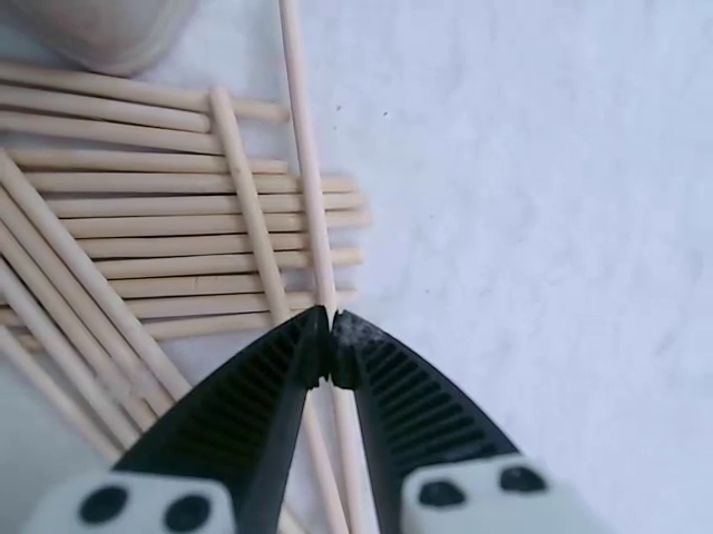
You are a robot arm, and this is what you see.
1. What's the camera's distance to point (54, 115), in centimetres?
approximately 14.0 cm
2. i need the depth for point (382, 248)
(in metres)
approximately 0.160 m
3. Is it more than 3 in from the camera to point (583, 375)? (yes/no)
yes
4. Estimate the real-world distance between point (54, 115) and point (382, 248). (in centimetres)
approximately 10.1 cm
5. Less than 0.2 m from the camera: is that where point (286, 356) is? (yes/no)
yes
